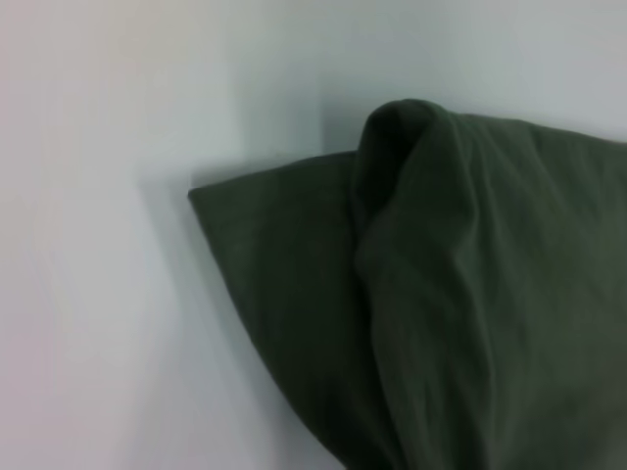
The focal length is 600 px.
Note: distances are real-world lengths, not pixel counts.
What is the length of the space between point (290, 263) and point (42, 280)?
8.0 centimetres

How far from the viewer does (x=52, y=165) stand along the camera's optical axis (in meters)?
0.18

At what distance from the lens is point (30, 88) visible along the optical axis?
0.18 meters

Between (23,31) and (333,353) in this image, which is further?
(333,353)

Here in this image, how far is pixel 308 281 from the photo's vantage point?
21.3cm

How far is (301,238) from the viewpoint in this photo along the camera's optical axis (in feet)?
0.71

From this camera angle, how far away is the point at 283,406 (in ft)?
0.68

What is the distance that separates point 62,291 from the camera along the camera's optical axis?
17.4cm

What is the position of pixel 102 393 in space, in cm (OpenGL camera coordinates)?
(-6.0, -4.5, -17.6)

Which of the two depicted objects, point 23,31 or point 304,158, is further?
point 304,158

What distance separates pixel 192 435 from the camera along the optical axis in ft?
0.62

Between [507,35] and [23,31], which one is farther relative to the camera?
[507,35]

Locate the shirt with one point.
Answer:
(460,295)

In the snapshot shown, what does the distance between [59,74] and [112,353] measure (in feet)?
0.28

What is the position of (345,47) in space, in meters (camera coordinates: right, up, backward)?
(0.015, 0.076, -0.238)

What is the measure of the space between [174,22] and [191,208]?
63 mm

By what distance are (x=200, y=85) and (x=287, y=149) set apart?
1.50 inches

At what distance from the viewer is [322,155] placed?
0.745 feet
